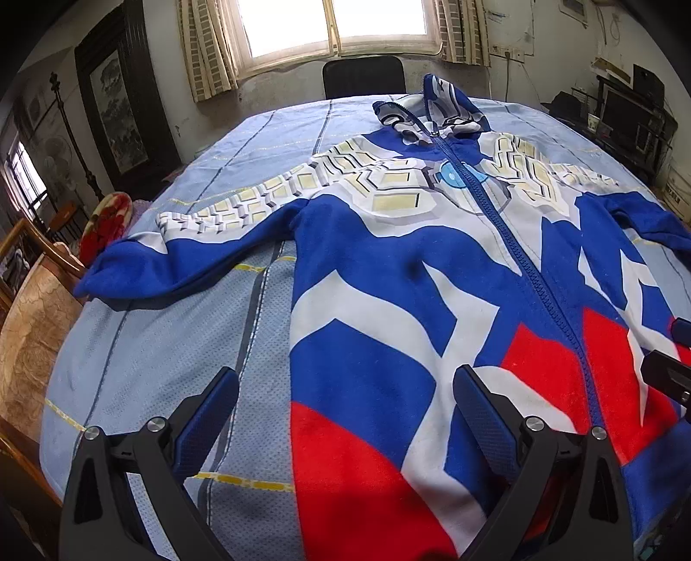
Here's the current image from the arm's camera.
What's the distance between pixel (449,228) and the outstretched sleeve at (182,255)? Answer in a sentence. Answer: The Euclidean distance from pixel (449,228) to the outstretched sleeve at (182,255) measures 9.0 inches.
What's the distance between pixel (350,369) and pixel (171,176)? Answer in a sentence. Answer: The Euclidean distance from pixel (350,369) to pixel (171,176) measures 61.5 inches.
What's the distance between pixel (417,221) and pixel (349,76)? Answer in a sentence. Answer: The Euclidean distance from pixel (417,221) to pixel (349,76) measures 53.0 inches.
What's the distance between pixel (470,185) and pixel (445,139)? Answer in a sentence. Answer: The Euclidean distance from pixel (470,185) to pixel (445,139) measures 4.0 inches.
